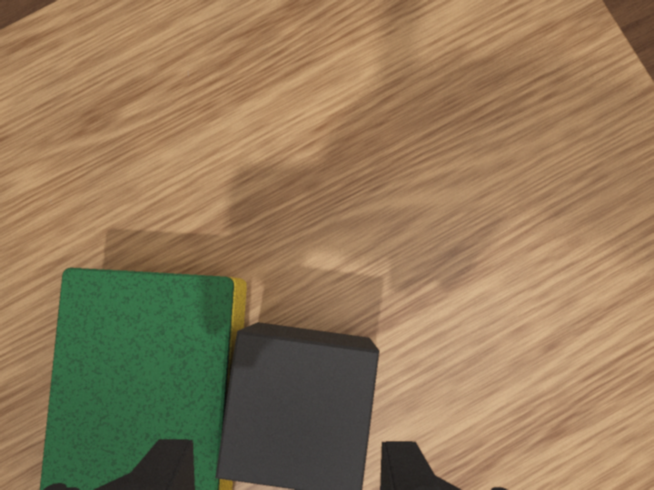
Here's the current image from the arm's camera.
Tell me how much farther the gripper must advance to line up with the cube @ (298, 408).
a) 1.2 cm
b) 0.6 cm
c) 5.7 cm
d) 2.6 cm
c

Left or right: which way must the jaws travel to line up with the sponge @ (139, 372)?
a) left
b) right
a

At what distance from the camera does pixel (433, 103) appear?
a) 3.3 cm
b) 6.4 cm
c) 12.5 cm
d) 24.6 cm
d

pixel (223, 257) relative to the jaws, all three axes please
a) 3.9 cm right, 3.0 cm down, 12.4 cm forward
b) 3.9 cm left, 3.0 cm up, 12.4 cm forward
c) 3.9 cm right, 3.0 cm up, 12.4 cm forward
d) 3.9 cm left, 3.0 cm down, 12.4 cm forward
b

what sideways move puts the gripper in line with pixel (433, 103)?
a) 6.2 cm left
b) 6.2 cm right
b

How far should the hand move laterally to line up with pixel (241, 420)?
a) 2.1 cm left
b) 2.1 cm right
a

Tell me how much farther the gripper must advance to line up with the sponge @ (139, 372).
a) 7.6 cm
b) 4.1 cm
a

